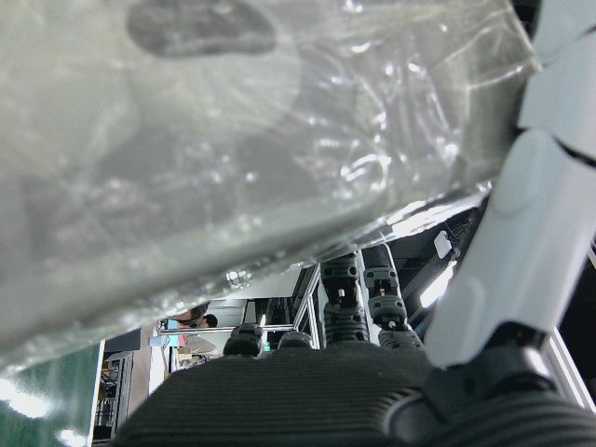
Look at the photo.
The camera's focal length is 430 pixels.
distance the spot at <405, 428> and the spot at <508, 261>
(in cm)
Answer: Approx. 3.5 centimeters
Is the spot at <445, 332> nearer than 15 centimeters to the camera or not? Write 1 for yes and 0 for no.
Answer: 1
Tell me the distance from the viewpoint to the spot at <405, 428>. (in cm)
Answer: Approx. 7.7 centimeters
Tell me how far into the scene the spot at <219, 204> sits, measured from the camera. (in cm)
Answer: Approx. 10.5 centimeters
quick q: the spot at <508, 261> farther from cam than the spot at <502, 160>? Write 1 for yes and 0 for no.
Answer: 0
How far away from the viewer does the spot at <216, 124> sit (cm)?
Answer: Approx. 10.6 centimeters
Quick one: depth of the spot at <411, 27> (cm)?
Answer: Approx. 11.5 centimeters
